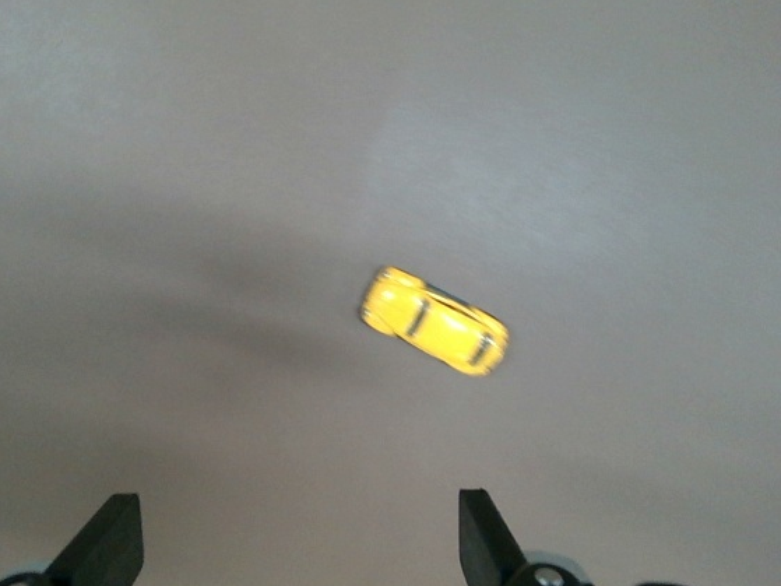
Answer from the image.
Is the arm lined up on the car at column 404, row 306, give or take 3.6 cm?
no
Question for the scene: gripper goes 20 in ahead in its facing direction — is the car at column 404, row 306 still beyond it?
no
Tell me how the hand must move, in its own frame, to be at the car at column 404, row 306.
6.0 cm right / 3.1 cm up / 21.9 cm forward
